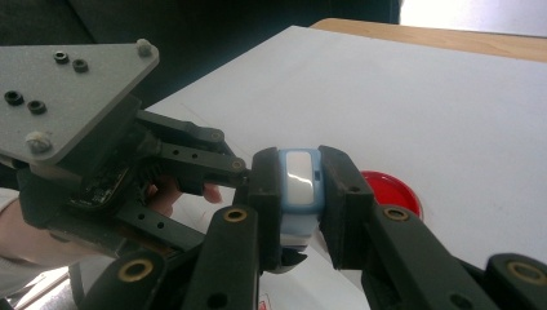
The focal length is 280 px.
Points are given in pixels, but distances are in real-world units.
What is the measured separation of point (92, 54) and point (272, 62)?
40.9cm

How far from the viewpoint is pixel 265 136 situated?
343mm

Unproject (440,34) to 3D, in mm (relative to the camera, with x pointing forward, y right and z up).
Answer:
(452, 272, 195)

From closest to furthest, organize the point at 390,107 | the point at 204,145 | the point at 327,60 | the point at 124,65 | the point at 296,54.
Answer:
the point at 124,65 → the point at 204,145 → the point at 390,107 → the point at 327,60 → the point at 296,54

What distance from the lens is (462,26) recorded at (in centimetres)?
143.9

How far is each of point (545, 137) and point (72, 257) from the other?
14.34 inches

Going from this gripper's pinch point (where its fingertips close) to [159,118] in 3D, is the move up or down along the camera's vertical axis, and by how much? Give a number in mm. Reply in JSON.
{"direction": "up", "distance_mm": 27}

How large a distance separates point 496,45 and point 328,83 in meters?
0.24

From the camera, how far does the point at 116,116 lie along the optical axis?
0.12 meters

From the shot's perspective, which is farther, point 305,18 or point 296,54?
point 305,18

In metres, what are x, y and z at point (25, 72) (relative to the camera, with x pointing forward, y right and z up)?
(0.090, -0.080, 0.026)

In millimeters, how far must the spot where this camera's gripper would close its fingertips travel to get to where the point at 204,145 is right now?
68

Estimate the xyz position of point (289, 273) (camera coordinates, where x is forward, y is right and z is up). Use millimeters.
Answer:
(212, 13, -90)

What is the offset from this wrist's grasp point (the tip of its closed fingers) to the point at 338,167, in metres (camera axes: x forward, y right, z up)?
(-0.026, 0.011, 0.003)

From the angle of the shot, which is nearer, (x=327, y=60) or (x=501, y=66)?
(x=501, y=66)

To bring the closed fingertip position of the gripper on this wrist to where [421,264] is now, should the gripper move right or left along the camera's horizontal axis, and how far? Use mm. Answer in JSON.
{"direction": "right", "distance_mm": 20}

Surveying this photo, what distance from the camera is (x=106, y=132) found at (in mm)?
111

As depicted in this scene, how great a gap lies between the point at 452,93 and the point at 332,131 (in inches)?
5.51

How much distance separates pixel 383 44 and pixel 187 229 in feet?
1.39

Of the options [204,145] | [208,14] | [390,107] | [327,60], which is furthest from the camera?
[208,14]

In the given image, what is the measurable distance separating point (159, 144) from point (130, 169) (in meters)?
0.02

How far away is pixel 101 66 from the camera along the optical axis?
9.8 centimetres

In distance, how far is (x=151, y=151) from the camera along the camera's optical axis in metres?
0.14

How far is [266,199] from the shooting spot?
0.07m

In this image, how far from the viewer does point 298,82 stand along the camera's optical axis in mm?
415

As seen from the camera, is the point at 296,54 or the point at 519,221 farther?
the point at 296,54

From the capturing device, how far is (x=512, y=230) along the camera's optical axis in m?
0.19
